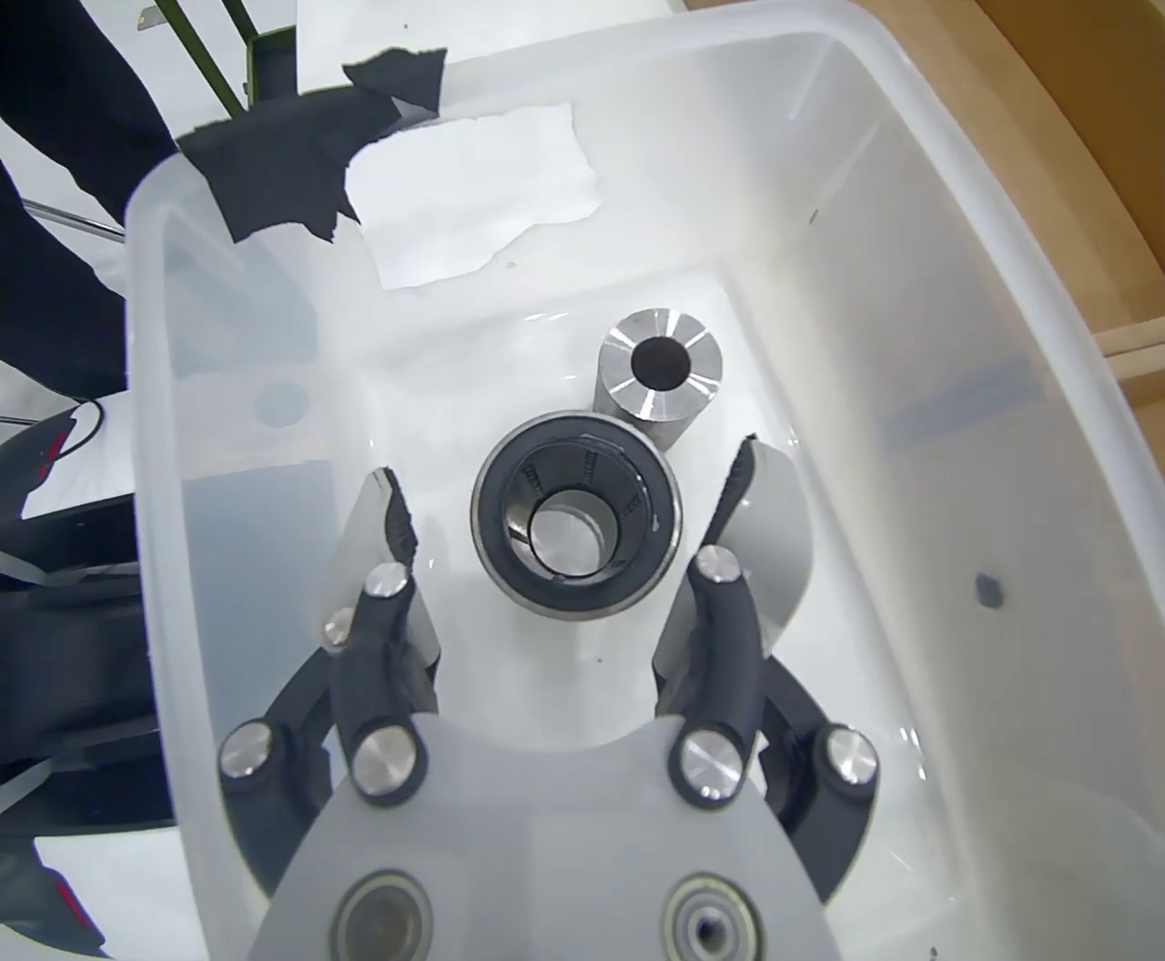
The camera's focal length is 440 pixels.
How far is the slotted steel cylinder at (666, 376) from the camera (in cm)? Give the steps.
Physical size: about 3.8 cm
Opposite edges: (603, 339), (709, 402)
Size in pixels = sqrt((709 - 603)^2 + (402 - 339)^2) = 123 px
Distance from the camera = focal length * physical size / size in pixels = 440 * 3.8 / 123 = 13.6 cm
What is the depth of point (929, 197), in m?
0.11
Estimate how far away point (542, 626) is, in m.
0.17
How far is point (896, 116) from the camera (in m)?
0.11
